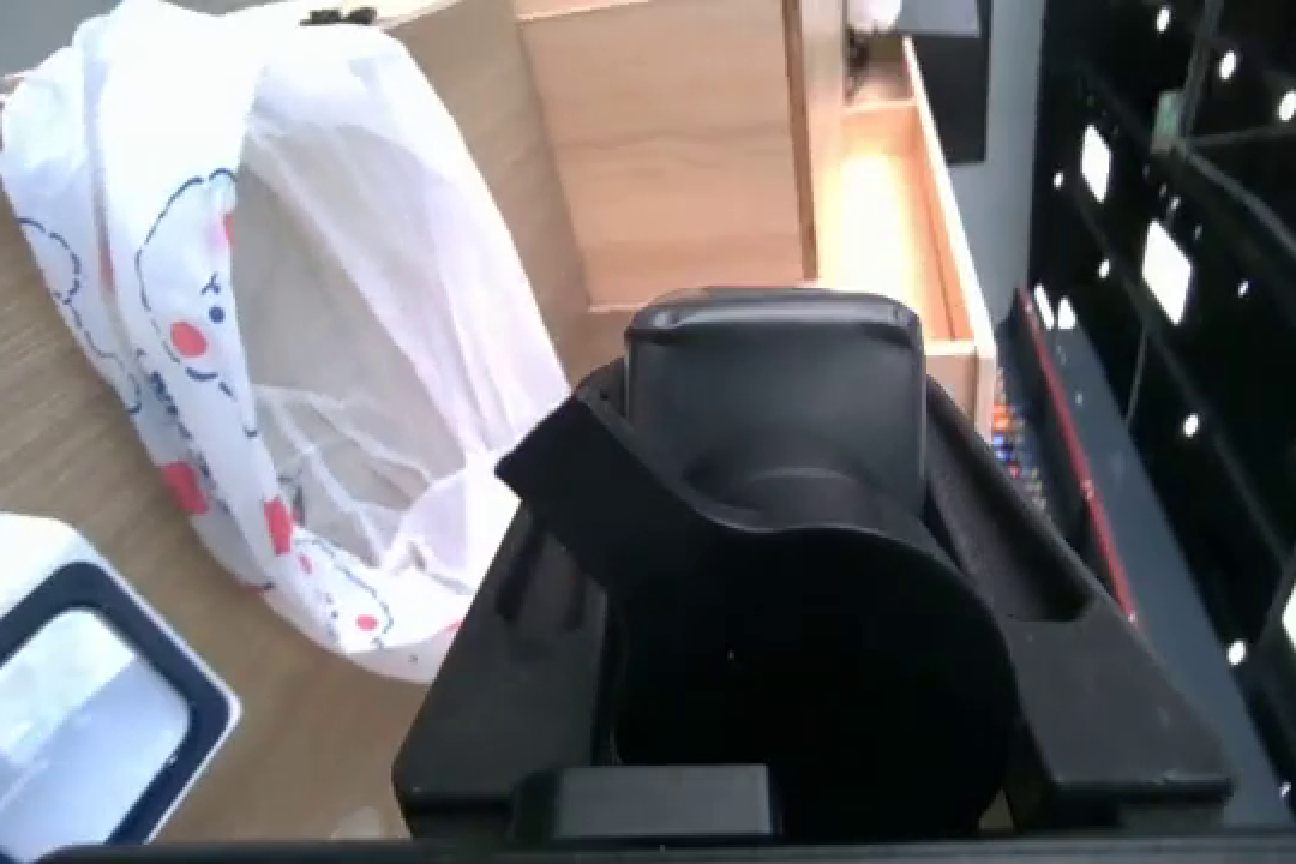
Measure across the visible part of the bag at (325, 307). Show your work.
Real span ≈ 20.3 cm
Edge pixels: (136, 426), (492, 203)
Span in pixels = sqrt((492 - 136)^2 + (426 - 203)^2) = 420 px
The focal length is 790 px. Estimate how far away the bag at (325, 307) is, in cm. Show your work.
Depth = focal length * real span / span in pixels = 790 * 20.3 / 420 = 38.2 cm
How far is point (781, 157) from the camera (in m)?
0.767
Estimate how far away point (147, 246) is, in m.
0.286
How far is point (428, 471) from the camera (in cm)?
52.6
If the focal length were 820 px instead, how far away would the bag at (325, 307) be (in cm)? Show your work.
Depth = focal length * real span / span in pixels = 820 * 20.3 / 420 = 39.6 cm
